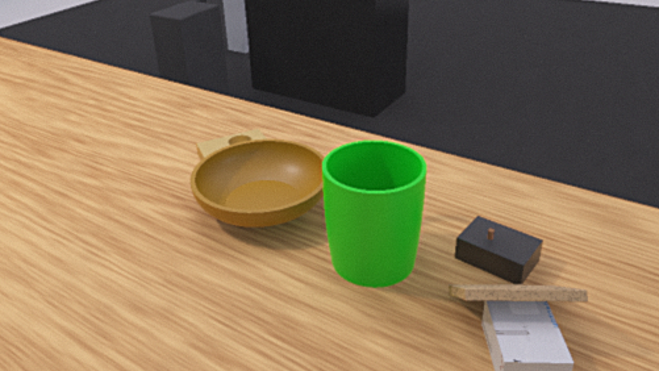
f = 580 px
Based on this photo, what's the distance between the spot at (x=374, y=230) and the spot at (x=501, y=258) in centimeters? 12.0 centimetres
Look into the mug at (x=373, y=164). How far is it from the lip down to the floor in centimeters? 9.8 centimetres
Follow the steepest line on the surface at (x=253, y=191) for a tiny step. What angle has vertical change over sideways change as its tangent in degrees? 0 degrees
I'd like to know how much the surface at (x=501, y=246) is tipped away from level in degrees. 1 degree
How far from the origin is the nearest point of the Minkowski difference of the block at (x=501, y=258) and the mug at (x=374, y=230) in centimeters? 3.4 centimetres
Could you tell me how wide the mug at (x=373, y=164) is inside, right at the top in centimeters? 8.1 centimetres
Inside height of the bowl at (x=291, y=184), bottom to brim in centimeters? 3.5 centimetres
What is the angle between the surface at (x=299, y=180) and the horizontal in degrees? 30 degrees
